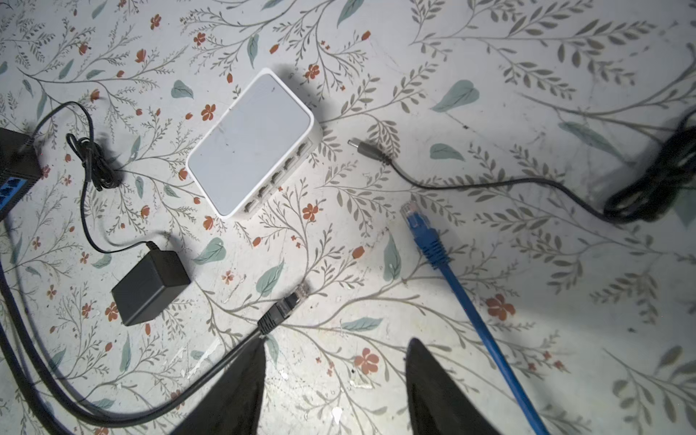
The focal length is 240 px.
As the wrist camera sees it, which direction, right or left, takes the gripper away from contact with the white switch @ x=250, y=145?
Answer: right
To decrease the gap between the white switch @ x=250, y=145 and the blue network plug @ x=416, y=222 by moving only the white switch @ x=250, y=145, do I sweep it left or right in the image?
Answer: right
If this photo were printed on thin paper and viewed from the printed side, on which side would the black power adapter @ x=150, y=288 be: right or left?
Answer: left
To crop the black network plug @ x=290, y=299 out of the photo while keeping the white switch @ x=250, y=145, which edge should you trim from: top or bottom?
Answer: bottom
To touch the black power adapter @ x=150, y=288 and then the blue network plug @ x=416, y=222, should the gripper travel to the left or right?
Answer: right
Viewed upside down, would the grey barrel plug @ x=363, y=147 look lower in the photo than the blue network plug @ x=416, y=222?
Answer: yes
